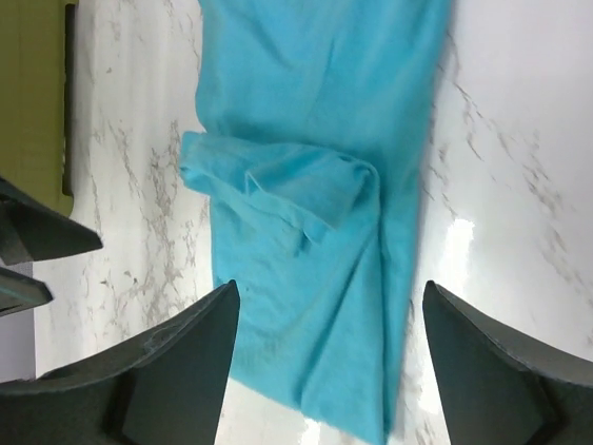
Input: What's the approach-axis offset to the teal cloth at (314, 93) from the fingertips?
Output: 151 millimeters.
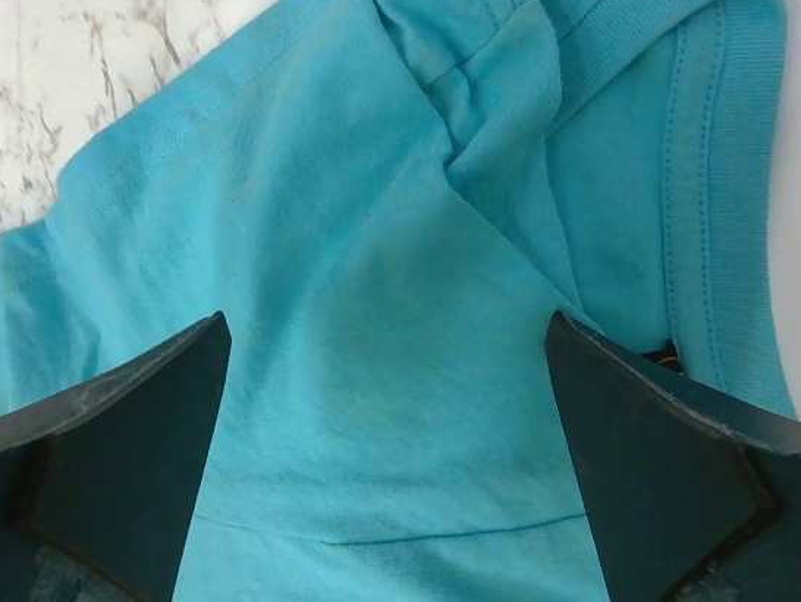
Input: What's the approach-axis offset to the teal cloth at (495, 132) from the fingertips?
Output: 32 millimeters.
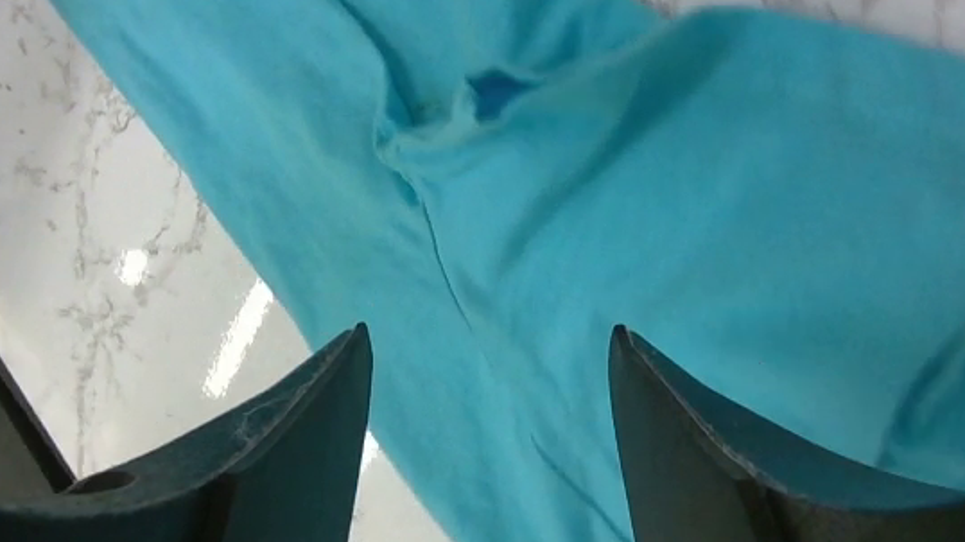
Input: What's the approach-axis offset to the teal cloth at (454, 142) from the fingertips?
Output: 89 millimeters.
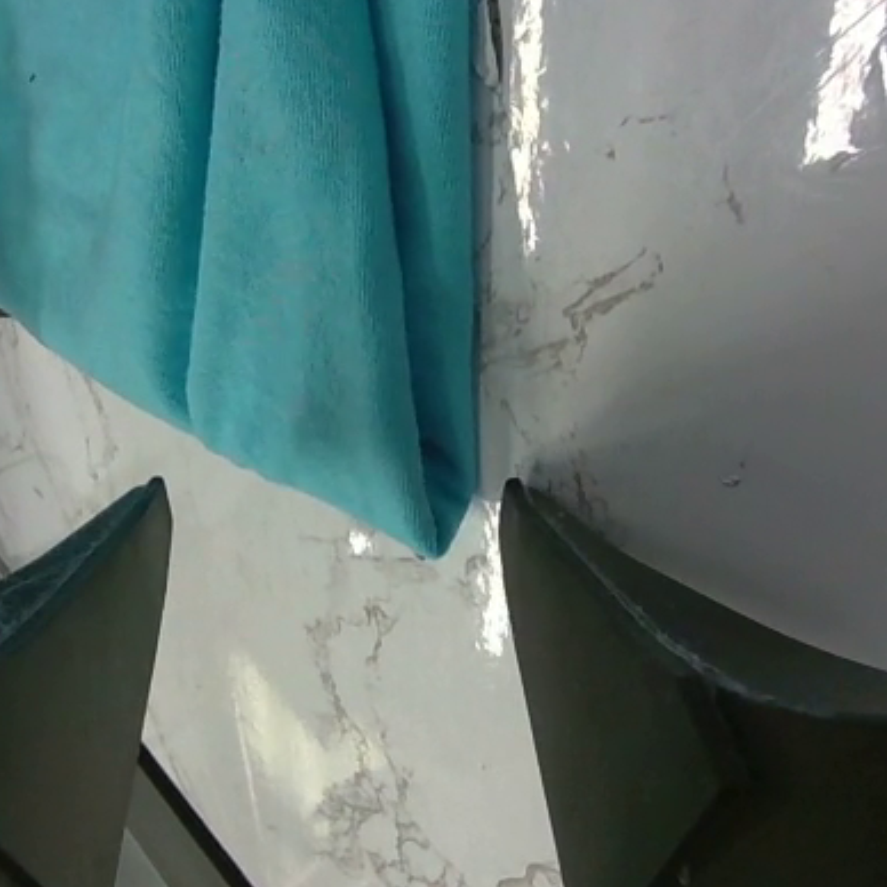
Input: What's the approach-axis offset to the teal cloth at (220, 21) from the fingertips?
Output: 46 millimeters.
